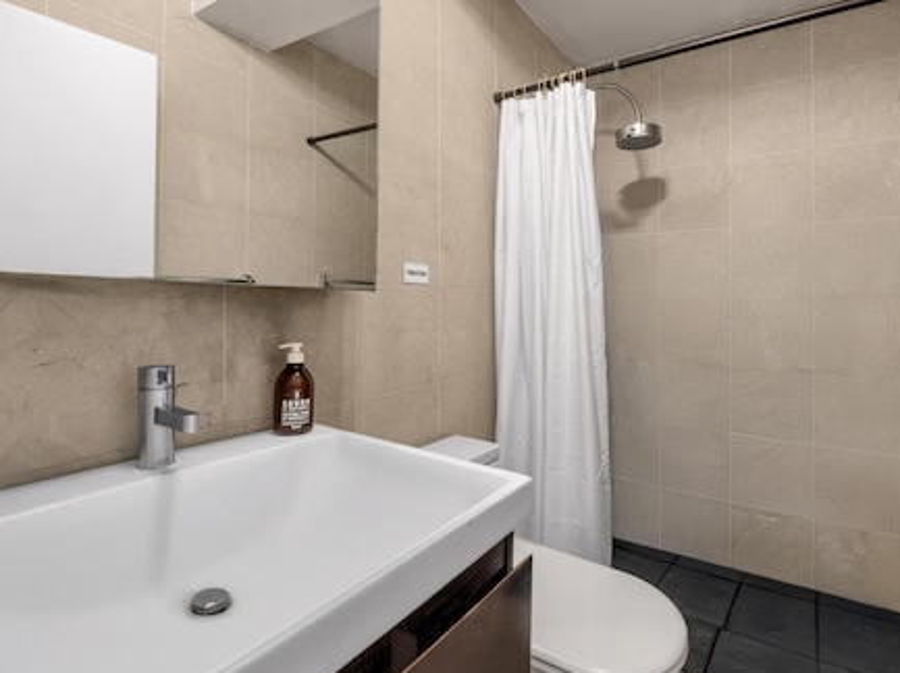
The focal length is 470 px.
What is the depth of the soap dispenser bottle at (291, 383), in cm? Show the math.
Opposite edges: (293, 341), (293, 435)
Real size ≈ 18.1 cm
Size in pixels = 435 − 341 = 94 px
Distance = focal length × real size ÷ size in pixels = 470 × 18.1 ÷ 94 = 90.5 cm
